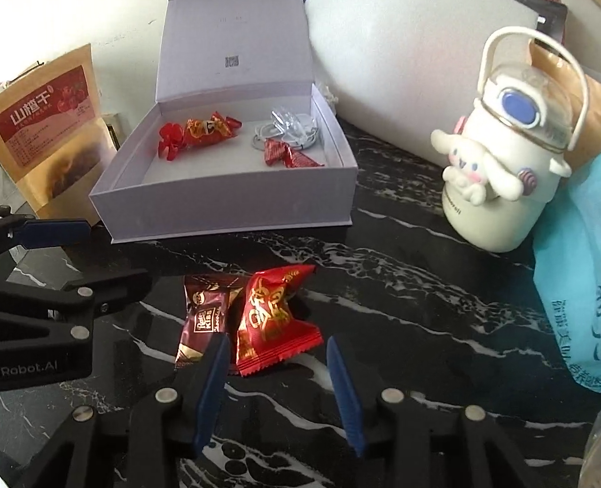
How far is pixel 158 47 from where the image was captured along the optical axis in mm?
553

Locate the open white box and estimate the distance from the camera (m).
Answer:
[228,211], 0.226 m

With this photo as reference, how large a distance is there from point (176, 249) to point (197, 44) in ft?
1.053

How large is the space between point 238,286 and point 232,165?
16.7 centimetres

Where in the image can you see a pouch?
[44, 127]

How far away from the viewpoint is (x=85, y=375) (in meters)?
0.074

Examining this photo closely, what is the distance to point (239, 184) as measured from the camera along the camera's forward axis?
0.208m

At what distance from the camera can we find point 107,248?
0.754 ft

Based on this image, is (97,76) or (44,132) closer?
(44,132)

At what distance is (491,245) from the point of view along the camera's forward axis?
218 millimetres

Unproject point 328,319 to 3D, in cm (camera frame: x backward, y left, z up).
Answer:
(-18.9, -1.9, -5.1)

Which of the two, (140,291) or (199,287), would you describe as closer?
(140,291)

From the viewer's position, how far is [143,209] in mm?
212

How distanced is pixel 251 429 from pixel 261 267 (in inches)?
4.64

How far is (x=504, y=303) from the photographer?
195mm

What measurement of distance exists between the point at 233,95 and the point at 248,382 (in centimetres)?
35.0

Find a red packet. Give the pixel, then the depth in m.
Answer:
[275,319], 0.157 m

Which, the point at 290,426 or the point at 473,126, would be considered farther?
the point at 473,126

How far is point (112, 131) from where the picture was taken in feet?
2.542

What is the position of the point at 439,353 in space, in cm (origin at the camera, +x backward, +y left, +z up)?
(-17.1, -9.6, -7.3)
